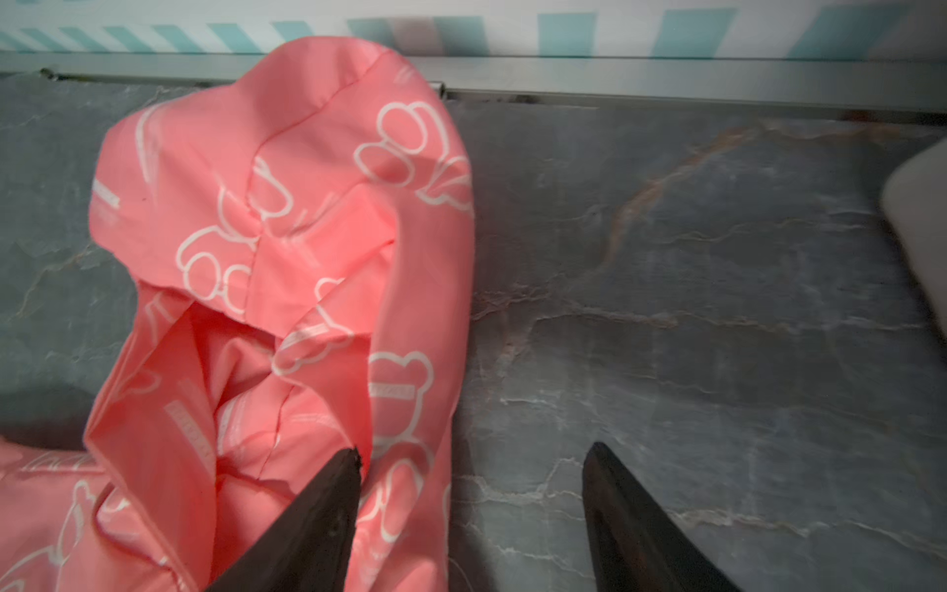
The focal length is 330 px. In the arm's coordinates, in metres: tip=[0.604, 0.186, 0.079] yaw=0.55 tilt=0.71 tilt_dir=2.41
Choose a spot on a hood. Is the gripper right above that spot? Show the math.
Hood: at (308, 204)
Going straight down, the gripper lands at: (500, 438)
Offset right in the picture ≈ -0.063 m
Offset up in the picture ≈ 0.086 m
Picture right, in the arm's axes = (cos(yaw), sin(yaw)) = (cos(0.55), sin(0.55)) = (0.853, 0.523)
Picture up, in the arm's axes = (-sin(yaw), cos(yaw)) = (-0.523, 0.853)
Move = offset right × picture right + offset up × picture up = -0.063 × (0.853, 0.523) + 0.086 × (-0.523, 0.853) = (-0.099, 0.040) m
New position = tip + move = (0.604, 0.186) + (-0.099, 0.040) = (0.505, 0.226) m
Length of the move = √((-0.099)² + 0.040²) = 0.107 m
Lined up (within 0.02 m)? 0.107 ≥ 0.02, so no
